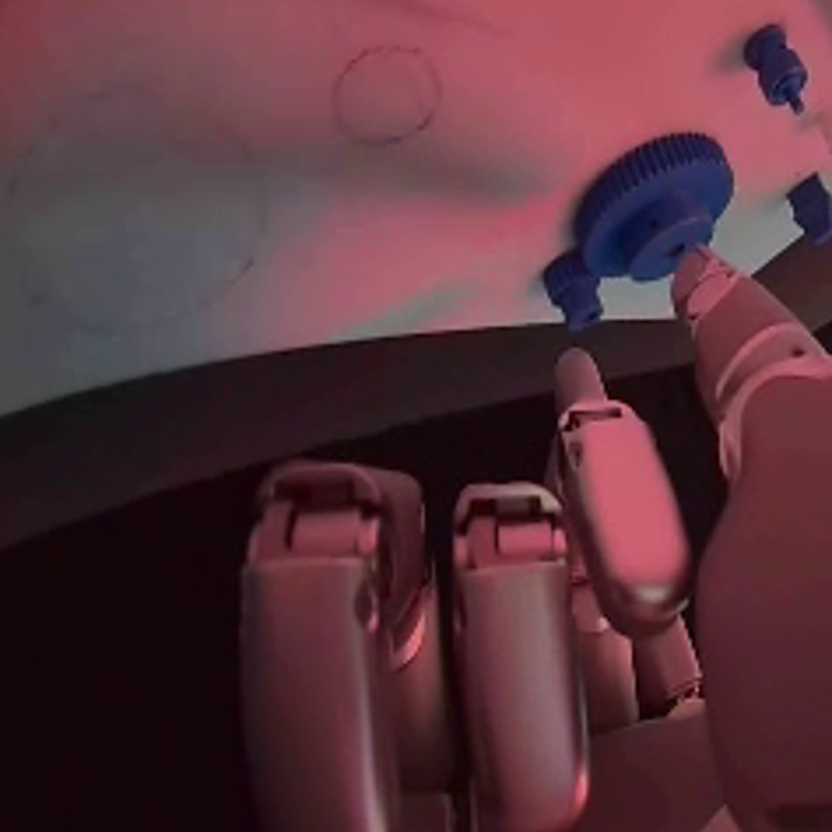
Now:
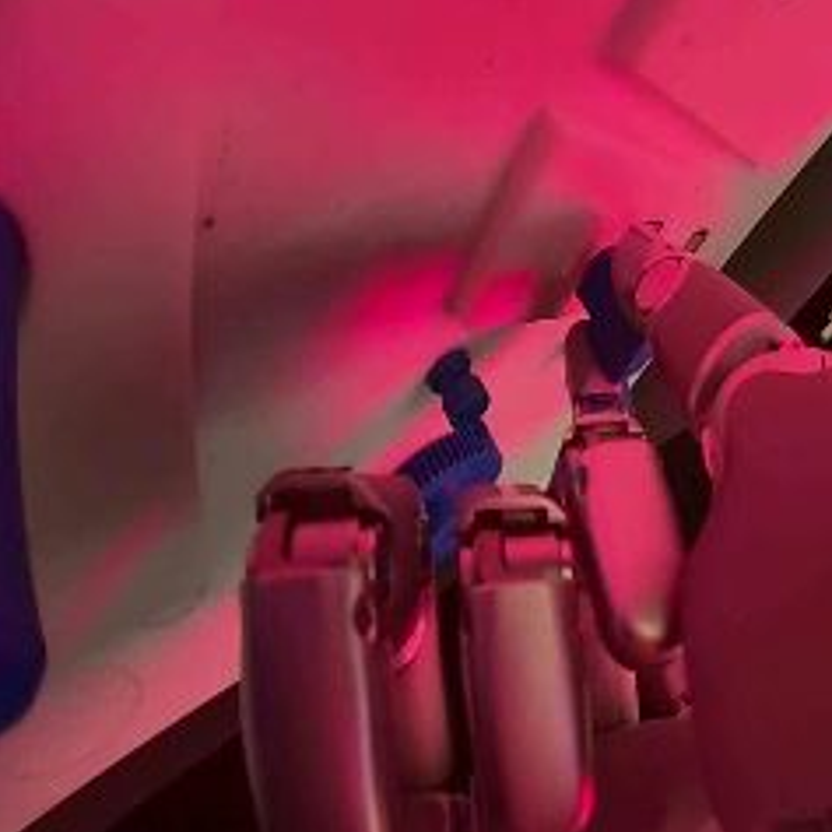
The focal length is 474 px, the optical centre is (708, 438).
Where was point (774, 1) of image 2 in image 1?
out of view
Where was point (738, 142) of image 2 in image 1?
out of view
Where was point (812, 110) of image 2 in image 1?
out of view
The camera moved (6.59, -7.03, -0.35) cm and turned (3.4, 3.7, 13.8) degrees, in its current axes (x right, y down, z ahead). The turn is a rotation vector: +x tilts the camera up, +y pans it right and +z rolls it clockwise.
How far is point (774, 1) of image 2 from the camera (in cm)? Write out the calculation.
Same point in image 1: out of view, so can't triangulate
Estimated depth ≈ 10.0 cm
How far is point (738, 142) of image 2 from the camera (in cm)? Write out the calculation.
Same point in image 1: out of view, so can't triangulate
Estimated depth ≈ 14.6 cm
